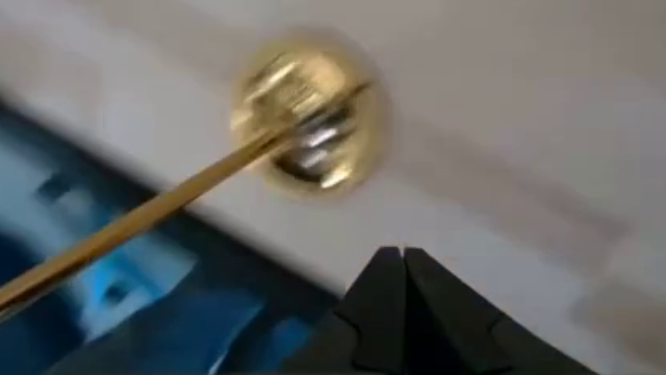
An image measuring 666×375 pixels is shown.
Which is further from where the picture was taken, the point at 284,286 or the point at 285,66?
the point at 284,286

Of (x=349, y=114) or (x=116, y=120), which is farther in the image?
(x=116, y=120)

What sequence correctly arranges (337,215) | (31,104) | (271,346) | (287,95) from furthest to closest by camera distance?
(31,104) > (271,346) > (337,215) > (287,95)

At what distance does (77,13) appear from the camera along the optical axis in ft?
0.799

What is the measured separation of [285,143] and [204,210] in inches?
2.93

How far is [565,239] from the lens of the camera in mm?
188

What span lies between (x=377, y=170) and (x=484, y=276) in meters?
0.061

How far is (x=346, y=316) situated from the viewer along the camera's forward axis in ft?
0.240

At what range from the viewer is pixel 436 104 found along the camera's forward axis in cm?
18.8

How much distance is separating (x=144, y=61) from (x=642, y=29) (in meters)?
0.199

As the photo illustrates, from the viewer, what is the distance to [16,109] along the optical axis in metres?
0.290

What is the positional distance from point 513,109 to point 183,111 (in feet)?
0.477

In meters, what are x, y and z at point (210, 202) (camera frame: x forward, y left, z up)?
(0.257, 0.059, -0.007)

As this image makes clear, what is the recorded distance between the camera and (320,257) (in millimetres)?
241

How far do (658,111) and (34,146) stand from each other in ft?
0.976

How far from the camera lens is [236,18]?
20.9cm

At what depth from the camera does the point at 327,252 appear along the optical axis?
0.238 meters

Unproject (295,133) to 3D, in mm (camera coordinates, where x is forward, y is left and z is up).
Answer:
(206, 15, 21)

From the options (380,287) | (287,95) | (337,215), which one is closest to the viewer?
(380,287)

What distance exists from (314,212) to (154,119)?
9.0 centimetres

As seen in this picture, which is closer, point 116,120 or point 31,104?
point 116,120

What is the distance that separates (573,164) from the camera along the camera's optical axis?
0.577 ft

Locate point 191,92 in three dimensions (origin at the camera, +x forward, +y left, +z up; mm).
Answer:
(234, 63, 42)
